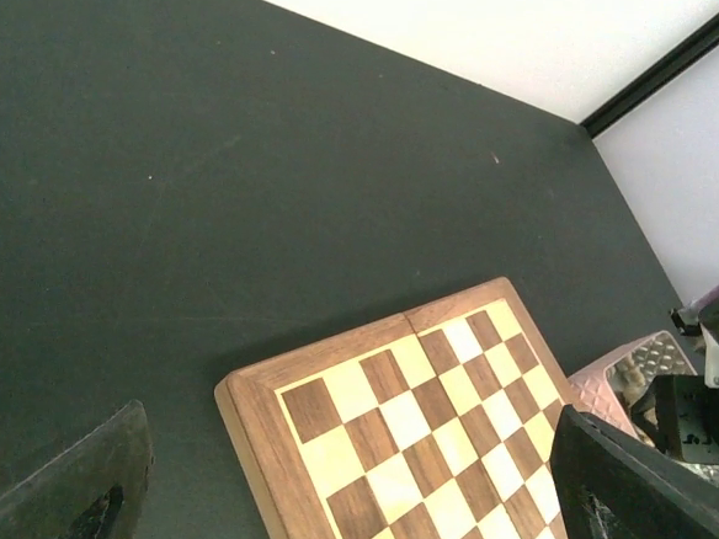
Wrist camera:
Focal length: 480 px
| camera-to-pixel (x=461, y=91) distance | 653 mm. |
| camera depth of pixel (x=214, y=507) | 249 mm. |
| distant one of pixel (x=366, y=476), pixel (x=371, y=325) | Pixel (x=371, y=325). |
